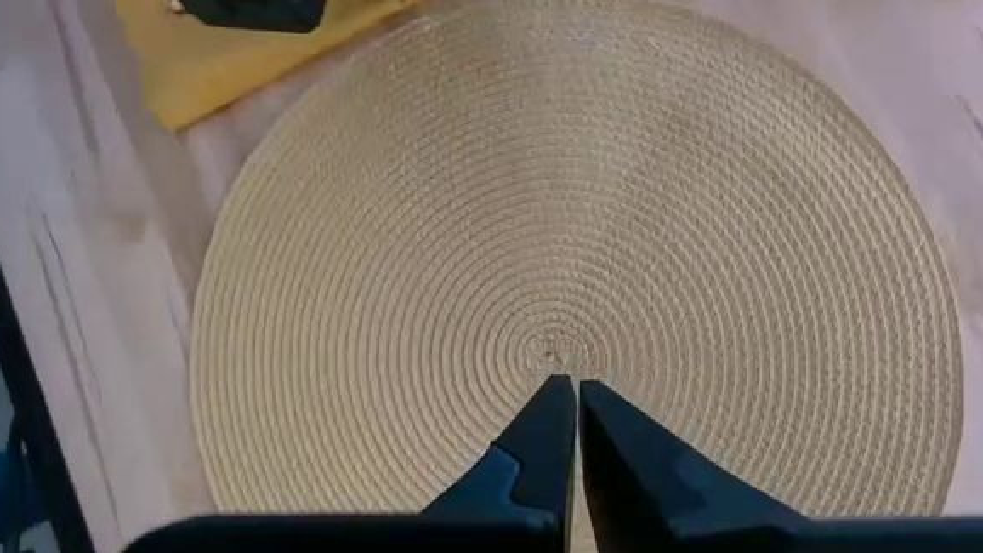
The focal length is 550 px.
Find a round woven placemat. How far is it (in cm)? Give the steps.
Pixel: (577, 256)
Endpoints: (207, 254), (942, 260)
Span in pixels = sqrt((942 - 207)**2 + (260 - 254)**2) = 735 px
Real span ~ 36.4 cm
Distance = focal length * real span / span in pixels = 550 * 36.4 / 735 = 27.2 cm
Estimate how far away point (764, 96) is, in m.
0.27
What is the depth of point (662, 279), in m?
0.27
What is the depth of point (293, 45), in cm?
28.6
